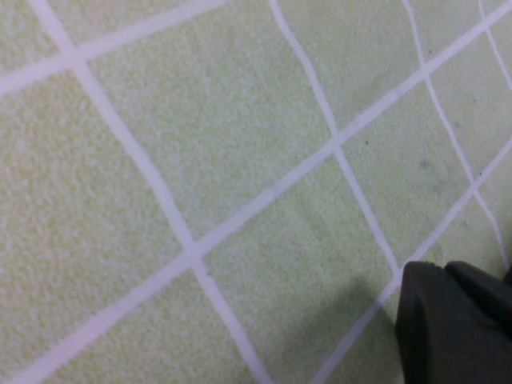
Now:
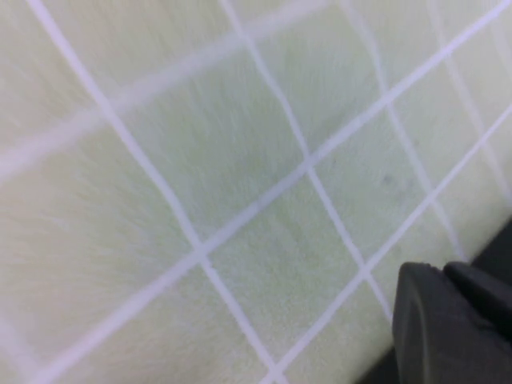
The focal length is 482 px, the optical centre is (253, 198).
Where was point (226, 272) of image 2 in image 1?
[228, 281]
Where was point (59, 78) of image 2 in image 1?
out of view
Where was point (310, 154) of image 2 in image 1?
[337, 128]
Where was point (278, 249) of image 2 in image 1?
[295, 250]
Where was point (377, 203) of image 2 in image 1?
[413, 194]
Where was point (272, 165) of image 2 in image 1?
[290, 140]
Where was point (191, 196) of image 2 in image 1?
[183, 178]
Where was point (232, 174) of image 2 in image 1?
[238, 151]
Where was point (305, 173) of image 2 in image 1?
[331, 153]
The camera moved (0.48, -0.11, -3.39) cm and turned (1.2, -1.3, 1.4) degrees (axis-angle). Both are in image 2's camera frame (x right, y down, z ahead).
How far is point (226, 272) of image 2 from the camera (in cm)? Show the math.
Match in image 1: (228, 281)
Lens distortion: small
With the camera's turn undone = (228, 281) rotated by (-1.2, 1.3, -1.4) degrees = (241, 292)
Parallax in y = 292 − 272 = 20 px
Pixels from centre = 292 − 198 = 94 px
Depth = (focal length × move down − pixels from centre × move ahead) / parallax = (482 × (-0.11) − 94 × (-3.39)) / 20 = (-53.02 − (-318.66)) / 20 = 265.64 / 20 = 13.3 cm
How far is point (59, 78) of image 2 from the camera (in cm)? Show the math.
Match in image 1: out of view, so can't triangulate
Depth ≈ 11.6 cm
